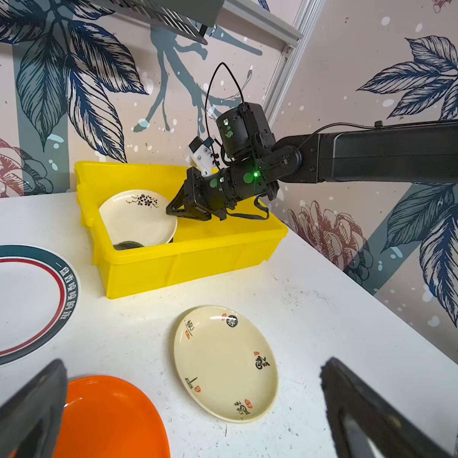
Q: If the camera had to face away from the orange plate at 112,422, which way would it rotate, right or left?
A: right
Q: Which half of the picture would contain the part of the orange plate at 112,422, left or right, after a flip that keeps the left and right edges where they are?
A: left
